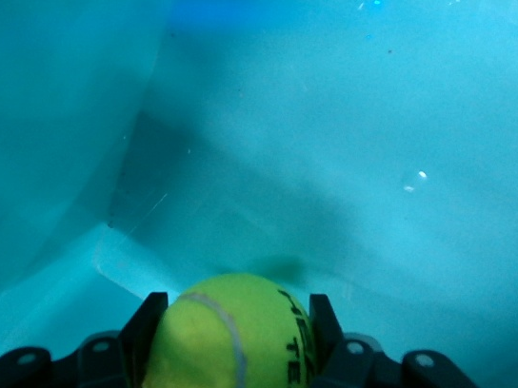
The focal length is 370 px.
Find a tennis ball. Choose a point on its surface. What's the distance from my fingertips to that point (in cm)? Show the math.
Where the fingertips would meet: at (240, 310), depth ≈ 16.4 cm
Tennis ball: at (234, 340), depth ≈ 11.8 cm
Ahead = object depth - fingertip depth = 11.8 - 16.4 = -4.6 cm
Right of the fingertips ≈ 0.1 cm
Down from the fingertips ≈ -0.7 cm
Straight-line distance = √(ahead² + right² + down²) = √((-4.6)² + 0.1² + (-0.7)²) = 4.7 cm
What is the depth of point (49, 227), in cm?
14.8
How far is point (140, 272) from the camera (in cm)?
20.9
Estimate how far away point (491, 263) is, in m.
0.149
